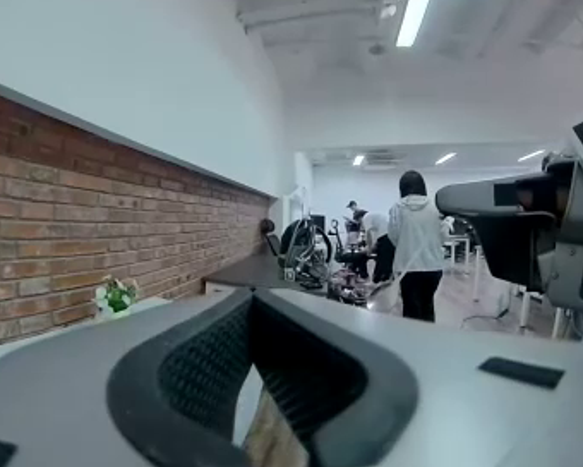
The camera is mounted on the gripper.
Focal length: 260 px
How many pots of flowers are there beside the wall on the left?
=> There is one.
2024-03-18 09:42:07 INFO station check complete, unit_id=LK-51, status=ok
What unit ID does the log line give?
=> LK-51
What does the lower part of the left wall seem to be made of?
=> It seems to be made of brick.
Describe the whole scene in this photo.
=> The photo shows an indoor workspace with a brick and white wall on the left and strip lights on the ceiling. A few people are standing in the background among cluttered equipment and tables. A black gripper is in the foreground over a pale surface, with a small potted plant off to the left.
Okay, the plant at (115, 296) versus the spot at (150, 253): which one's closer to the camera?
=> The plant at (115, 296)
